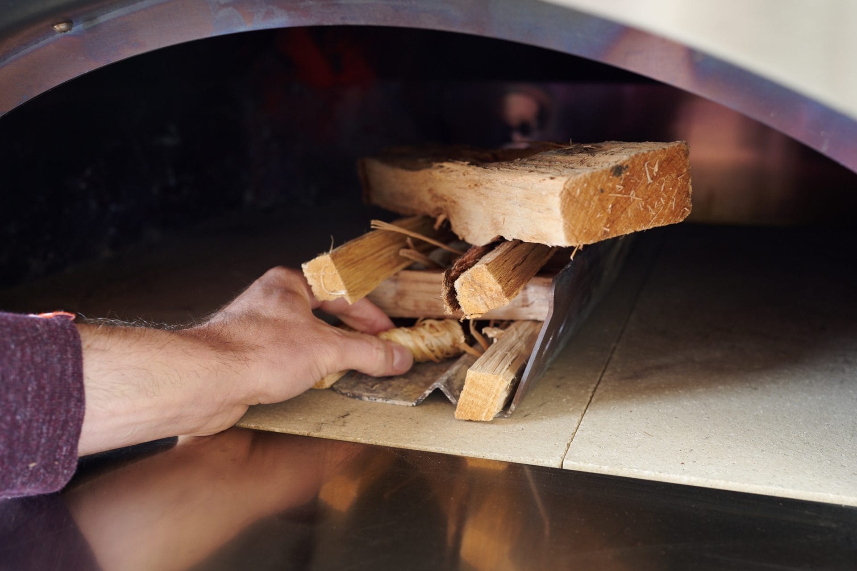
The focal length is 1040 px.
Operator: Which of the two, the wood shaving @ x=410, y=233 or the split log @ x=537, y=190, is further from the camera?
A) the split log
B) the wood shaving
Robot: B) the wood shaving
